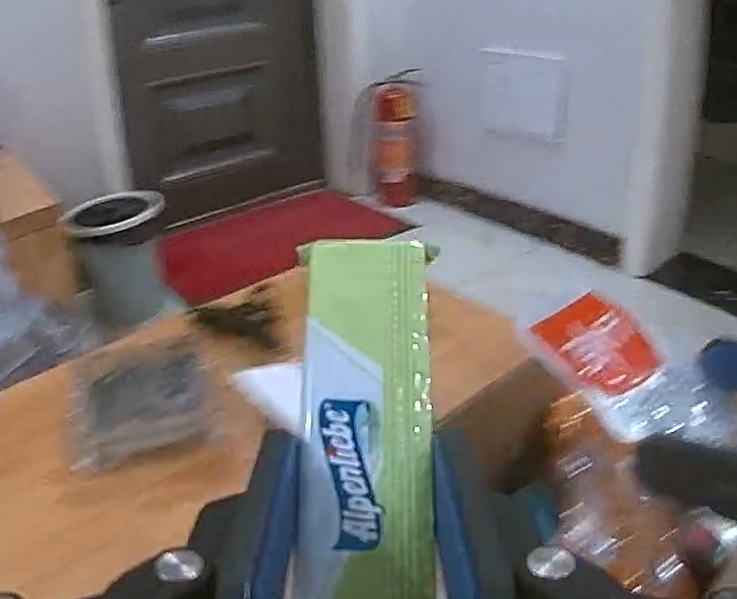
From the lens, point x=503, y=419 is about 1.1 feet away.
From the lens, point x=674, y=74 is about 5.1 feet away.
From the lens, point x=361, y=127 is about 7.8 feet away.
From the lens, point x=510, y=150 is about 6.8 feet away.
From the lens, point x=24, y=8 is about 4.7 feet away.
